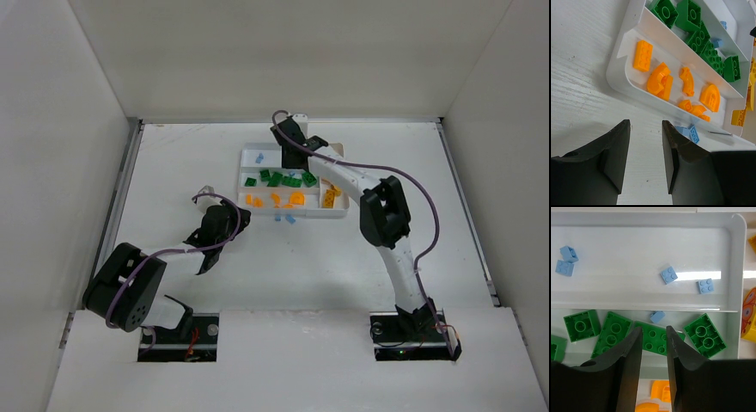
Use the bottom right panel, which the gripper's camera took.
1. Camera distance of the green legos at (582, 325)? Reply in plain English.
Estimated at 8.2 inches.
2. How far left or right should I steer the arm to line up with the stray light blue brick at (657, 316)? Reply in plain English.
It comes to 0.1 inches to the right.
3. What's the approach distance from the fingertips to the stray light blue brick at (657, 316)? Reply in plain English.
Roughly 1.7 inches.
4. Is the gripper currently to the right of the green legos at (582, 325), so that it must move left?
Yes
